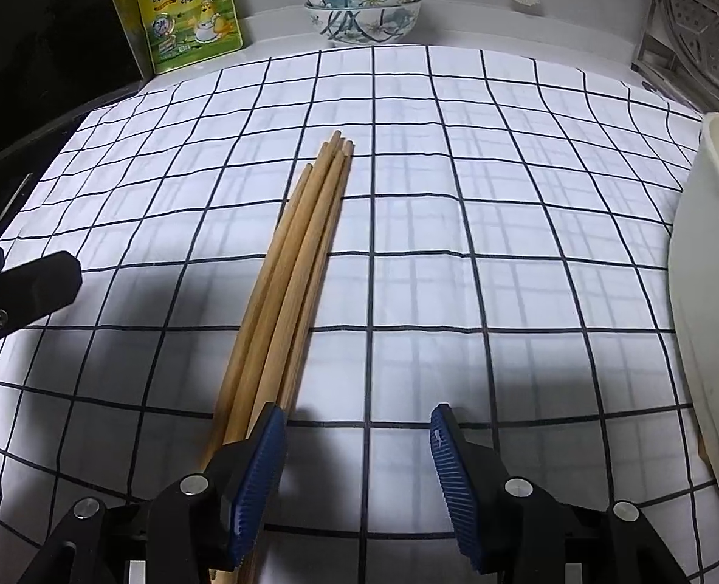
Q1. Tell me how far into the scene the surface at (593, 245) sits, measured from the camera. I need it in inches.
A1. About 6.7 in from the camera.

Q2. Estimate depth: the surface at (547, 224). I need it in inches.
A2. 7.0 in or so.

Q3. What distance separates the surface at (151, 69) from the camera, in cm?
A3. Depth: 37.7 cm.

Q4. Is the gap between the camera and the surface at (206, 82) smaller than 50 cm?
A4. yes

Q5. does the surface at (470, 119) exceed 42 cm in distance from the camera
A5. no

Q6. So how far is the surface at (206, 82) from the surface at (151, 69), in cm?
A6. Roughly 18.5 cm in a straight line.

